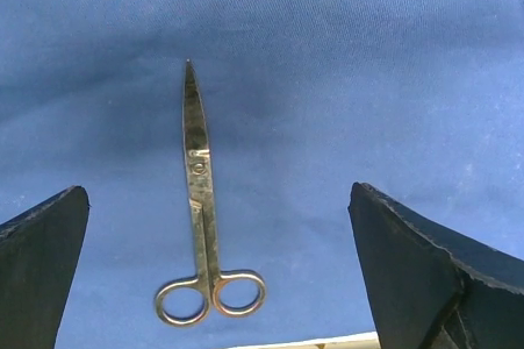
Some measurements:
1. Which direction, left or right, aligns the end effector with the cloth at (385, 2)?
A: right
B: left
A
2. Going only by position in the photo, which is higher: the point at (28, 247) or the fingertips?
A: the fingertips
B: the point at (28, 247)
A
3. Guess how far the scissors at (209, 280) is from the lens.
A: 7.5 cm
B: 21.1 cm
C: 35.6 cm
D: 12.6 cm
B
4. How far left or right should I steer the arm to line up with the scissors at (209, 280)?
Left: 0.8 cm.
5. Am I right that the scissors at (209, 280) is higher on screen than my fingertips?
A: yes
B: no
B
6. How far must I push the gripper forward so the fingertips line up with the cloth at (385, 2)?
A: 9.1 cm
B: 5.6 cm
B
